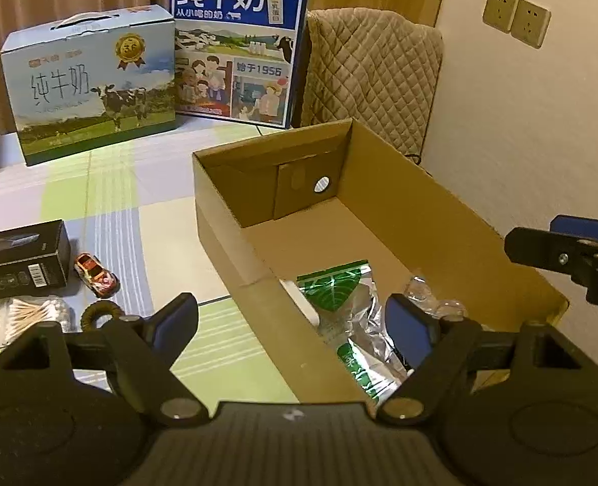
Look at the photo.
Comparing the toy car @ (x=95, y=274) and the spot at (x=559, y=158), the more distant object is the spot at (x=559, y=158).
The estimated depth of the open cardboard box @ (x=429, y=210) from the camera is 40.4 cm.
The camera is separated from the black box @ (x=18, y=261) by 31.8 cm.
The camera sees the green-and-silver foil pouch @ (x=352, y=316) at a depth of 36.0 cm.
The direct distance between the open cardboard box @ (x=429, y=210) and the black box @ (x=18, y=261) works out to 44.9 cm.
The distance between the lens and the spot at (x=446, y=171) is 96.6 cm.
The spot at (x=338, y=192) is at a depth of 53.9 cm.
